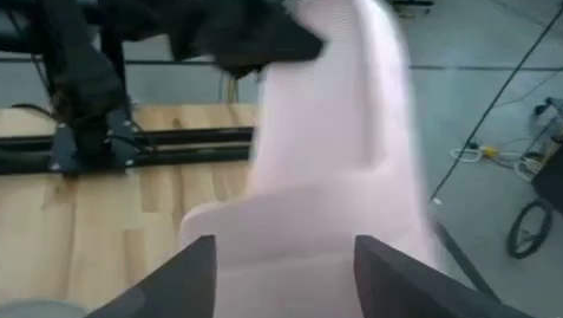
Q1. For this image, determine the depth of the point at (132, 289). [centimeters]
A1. 6.9 cm.

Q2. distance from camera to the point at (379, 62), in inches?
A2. Somewhere near 6.2 in.

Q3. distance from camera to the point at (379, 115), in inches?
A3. Looks like 5.8 in.

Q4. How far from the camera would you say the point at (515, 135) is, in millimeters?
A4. It's 2710 mm away.

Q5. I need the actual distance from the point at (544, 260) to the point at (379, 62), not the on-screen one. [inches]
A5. Somewhere around 83.4 in.

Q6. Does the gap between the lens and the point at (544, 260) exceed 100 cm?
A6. Yes

